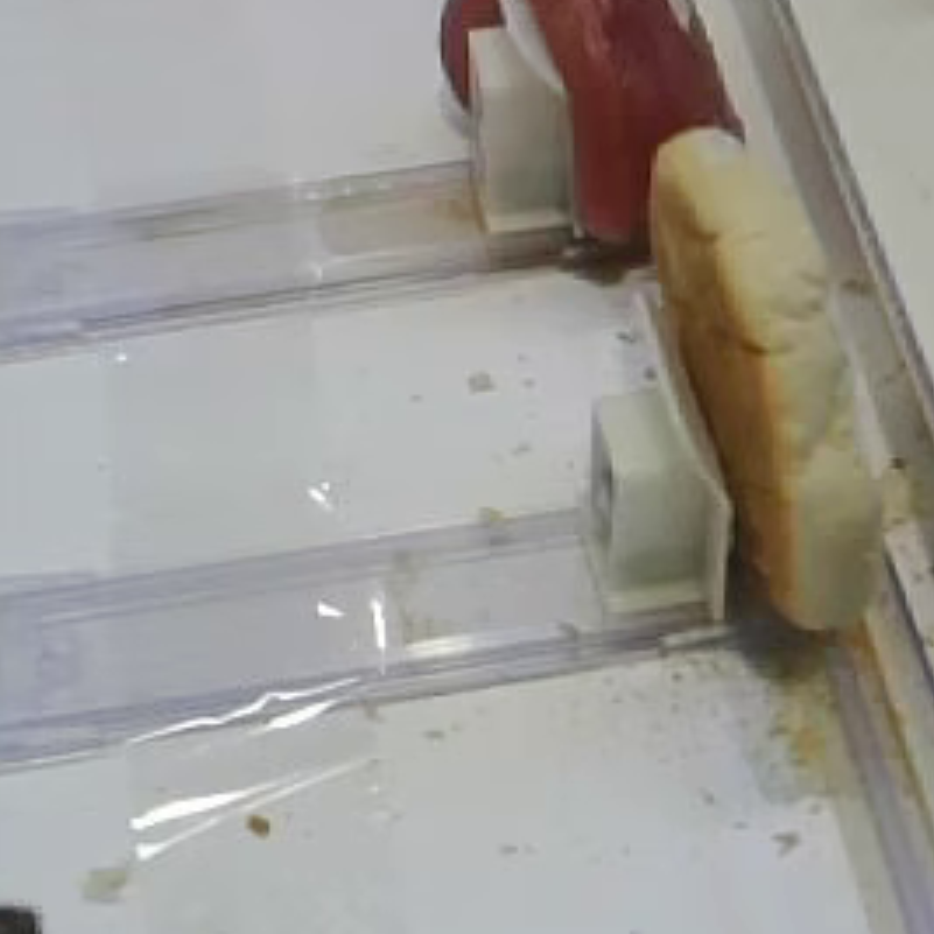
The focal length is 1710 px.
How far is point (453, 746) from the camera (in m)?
0.311
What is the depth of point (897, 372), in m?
0.353
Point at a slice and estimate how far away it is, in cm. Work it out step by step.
Pixel: (736, 246)
Opposite edges: (700, 131), (848, 624)
Apparent size = √((848 − 700)² + (624 − 131)²) = 515 px
Physical size ≈ 8.2 cm
Distance = focal length × physical size ÷ apparent size = 1710 × 8.2 ÷ 515 = 27.2 cm
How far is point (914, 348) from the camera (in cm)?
34.2
